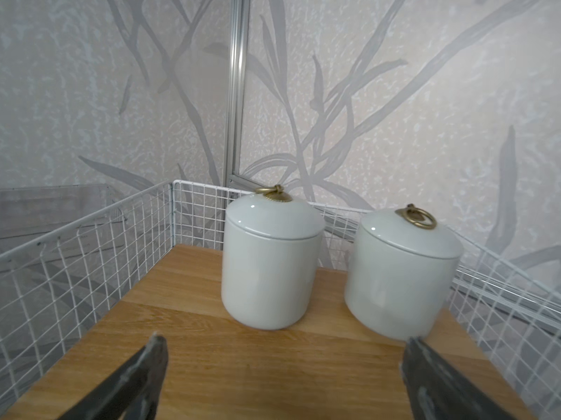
Is the spot at (434, 85) at a shallower depth than the spot at (368, 325)?
(A) No
(B) Yes
=> (A)
What is the Euclidean distance between the spot at (191, 262) and the spot at (368, 325)?
(A) 17 cm
(B) 33 cm
(C) 9 cm
(D) 5 cm
=> (A)
Can you tell how much farther the camera is from the spot at (113, 65) than from the spot at (191, 262)?
(A) 38 cm
(B) 20 cm
=> (B)
Tell me if the spot at (396, 26) is farther away than the spot at (546, 66).
(A) No
(B) Yes
=> (B)
Along the viewing direction, how far away is the spot at (248, 223)?
(A) 8 cm
(B) 16 cm
=> (B)
